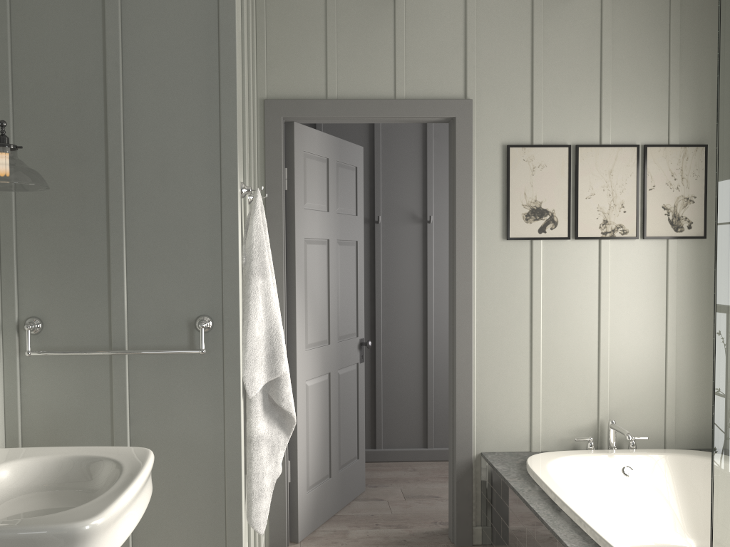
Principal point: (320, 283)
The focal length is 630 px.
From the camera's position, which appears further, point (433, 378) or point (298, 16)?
point (433, 378)

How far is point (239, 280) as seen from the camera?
2.04 meters

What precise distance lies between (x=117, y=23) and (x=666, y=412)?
9.87ft

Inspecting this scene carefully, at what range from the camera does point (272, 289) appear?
2.17 meters

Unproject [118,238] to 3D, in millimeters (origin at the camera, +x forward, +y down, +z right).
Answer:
(2013, -142, -646)

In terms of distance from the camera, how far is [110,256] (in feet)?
6.61

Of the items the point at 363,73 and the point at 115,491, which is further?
the point at 363,73

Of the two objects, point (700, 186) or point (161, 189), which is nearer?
point (161, 189)

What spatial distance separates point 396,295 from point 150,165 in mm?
2653

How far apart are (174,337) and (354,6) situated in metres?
1.91

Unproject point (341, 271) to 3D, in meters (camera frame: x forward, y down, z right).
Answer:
(3.55, -0.07, 0.11)

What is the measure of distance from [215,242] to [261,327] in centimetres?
33

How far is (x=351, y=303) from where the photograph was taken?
3.67m

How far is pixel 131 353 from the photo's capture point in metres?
1.99

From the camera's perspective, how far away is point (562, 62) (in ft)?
10.1

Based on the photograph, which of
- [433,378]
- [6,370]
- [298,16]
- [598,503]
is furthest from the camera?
[433,378]

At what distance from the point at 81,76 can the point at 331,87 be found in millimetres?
1345

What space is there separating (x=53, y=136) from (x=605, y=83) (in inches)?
99.5

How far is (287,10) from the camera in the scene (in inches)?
119

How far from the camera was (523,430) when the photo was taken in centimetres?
313

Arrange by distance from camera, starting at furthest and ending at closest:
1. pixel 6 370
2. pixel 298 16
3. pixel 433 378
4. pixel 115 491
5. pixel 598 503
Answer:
pixel 433 378, pixel 298 16, pixel 598 503, pixel 6 370, pixel 115 491

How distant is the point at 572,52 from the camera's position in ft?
10.1

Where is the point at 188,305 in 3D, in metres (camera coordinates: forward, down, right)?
(2.04, 0.07, -0.43)
